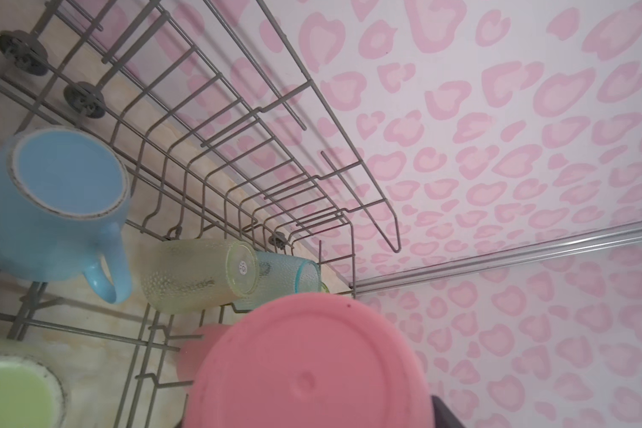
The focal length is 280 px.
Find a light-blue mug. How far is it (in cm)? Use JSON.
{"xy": [49, 202], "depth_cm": 15.9}
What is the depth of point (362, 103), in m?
0.43
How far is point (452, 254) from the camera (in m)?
0.77
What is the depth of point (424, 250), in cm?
75.1
